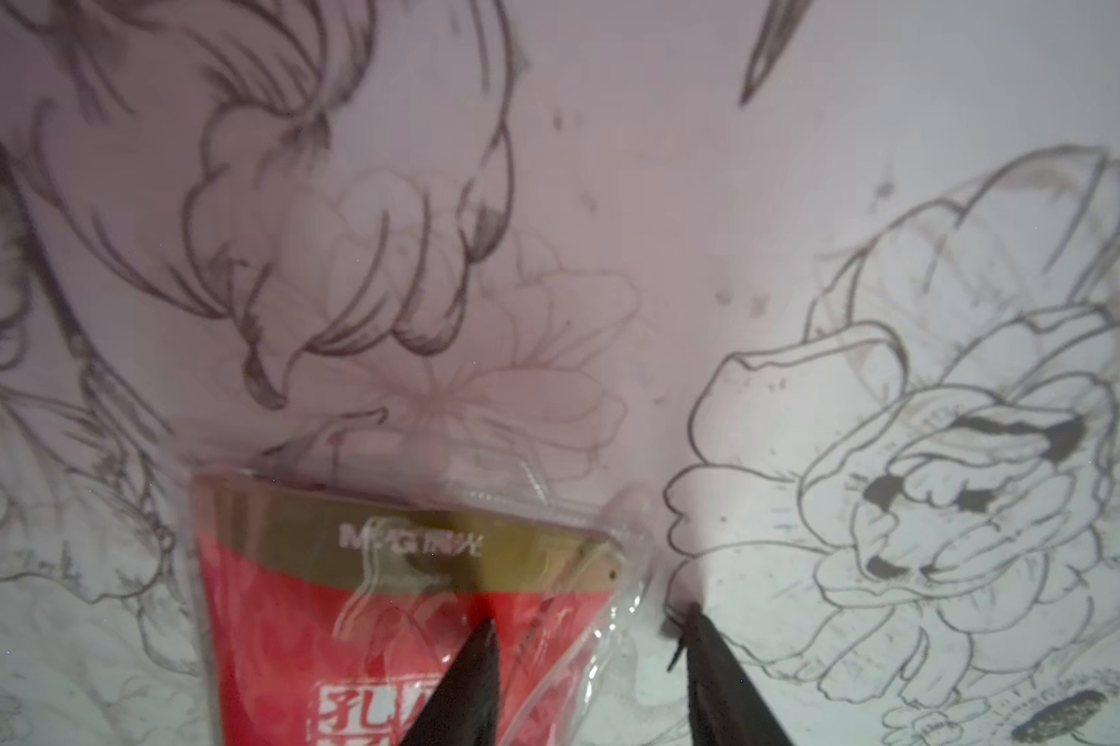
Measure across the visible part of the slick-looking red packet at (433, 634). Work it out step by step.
True size ≈ 7.7 cm
Edge pixels: (207, 634), (602, 634)
Size in pixels = 602 − 207 = 395 px
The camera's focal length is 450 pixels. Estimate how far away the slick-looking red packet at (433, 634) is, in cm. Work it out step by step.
Depth = focal length × true size ÷ size in pixels = 450 × 7.7 ÷ 395 = 8.8 cm
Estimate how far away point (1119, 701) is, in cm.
10.8
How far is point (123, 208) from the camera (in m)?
0.06
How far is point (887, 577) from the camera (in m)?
0.09
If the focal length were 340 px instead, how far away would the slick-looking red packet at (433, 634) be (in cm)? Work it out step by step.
Depth = focal length × true size ÷ size in pixels = 340 × 7.7 ÷ 395 = 6.6 cm
